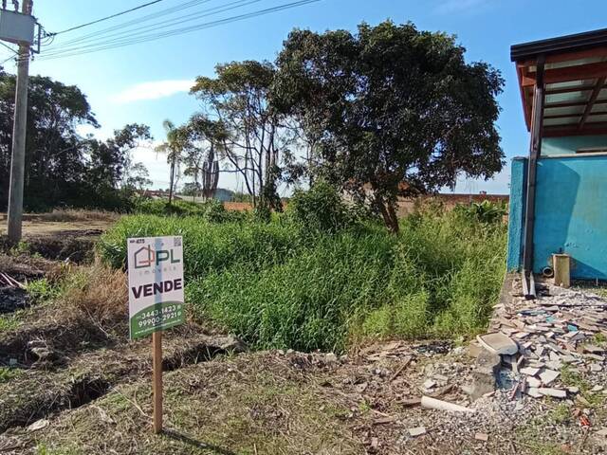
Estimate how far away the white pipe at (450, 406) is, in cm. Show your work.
Endpoints: (420, 398), (474, 411)
Physical size ≈ 38.2 cm
Apparent size = sqrt((474 - 420)^2 + (411 - 398)^2) = 56 px
Focal length ≈ 410 px
Depth = focal length * physical size / apparent size = 410 * 38.2 / 56 = 279.7 cm
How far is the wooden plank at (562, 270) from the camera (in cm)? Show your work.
Endpoints: (561, 253), (561, 286)
Physical size ≈ 38.0 cm
Apparent size = 286 - 253 = 33 px
Depth = focal length * physical size / apparent size = 410 * 38.0 / 33 = 472.1 cm
